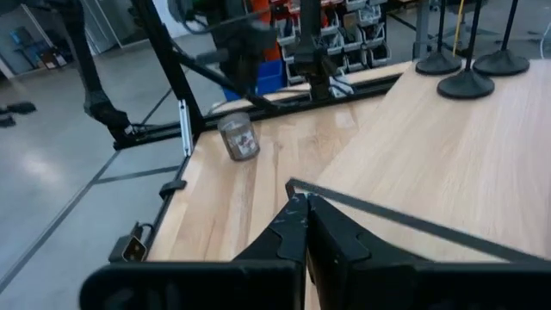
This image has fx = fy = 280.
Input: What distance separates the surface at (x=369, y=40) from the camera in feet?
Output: The distance between the lens and the surface at (x=369, y=40) is 7.4 feet.
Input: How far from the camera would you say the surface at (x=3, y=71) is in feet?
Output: The scene depth at the surface at (x=3, y=71) is 17.1 feet.
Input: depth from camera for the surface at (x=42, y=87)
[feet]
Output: Looking through the camera, the surface at (x=42, y=87) is about 17.7 feet away.
